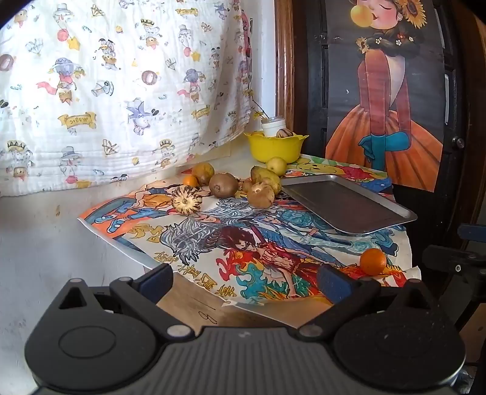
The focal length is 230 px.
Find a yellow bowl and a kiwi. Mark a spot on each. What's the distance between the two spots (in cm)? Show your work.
Yellow bowl: at (264, 148), depth ≈ 69.6 cm
Kiwi: at (223, 185), depth ≈ 42.2 cm
Offset across the image ≈ 18.1 cm
Depth offset = 69.6 − 42.2 = 27.4 cm
Total distance = √(offset across the image² + depth offset²) = √(18.1² + 27.4²) = 32.8 cm
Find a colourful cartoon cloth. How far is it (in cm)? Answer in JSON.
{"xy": [112, 91], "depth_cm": 31.2}
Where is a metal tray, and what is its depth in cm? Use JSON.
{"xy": [351, 209], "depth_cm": 39.3}
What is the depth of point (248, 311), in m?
0.186
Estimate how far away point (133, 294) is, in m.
0.076
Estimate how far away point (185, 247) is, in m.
0.258
